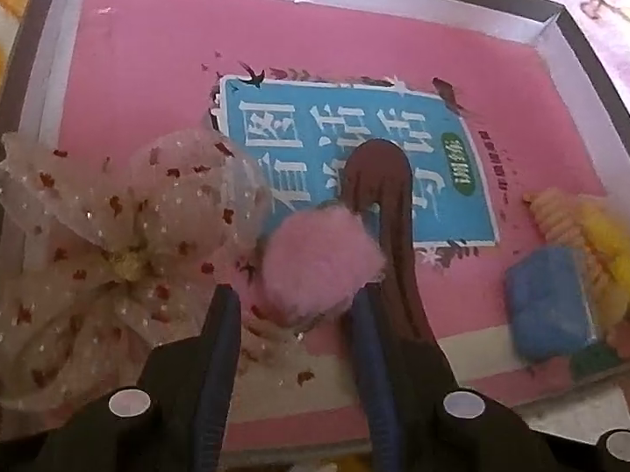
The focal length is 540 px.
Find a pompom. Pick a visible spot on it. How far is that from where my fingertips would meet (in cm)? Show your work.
Where the fingertips would meet: at (296, 314), depth ≈ 13.1 cm
Pompom: at (319, 257), depth ≈ 16.9 cm
Forward = object depth - fingertip depth = 16.9 - 13.1 = 3.8 cm
Right of the fingertips ≈ 0.7 cm
Down from the fingertips ≈ -0.8 cm
Total distance = sqrt(forward^2 + right^2 + down^2) = sqrt(3.8^2 + 0.7^2 + (-0.8)^2) = 3.9 cm
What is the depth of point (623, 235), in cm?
23.8
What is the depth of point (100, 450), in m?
0.067
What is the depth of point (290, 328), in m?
0.167
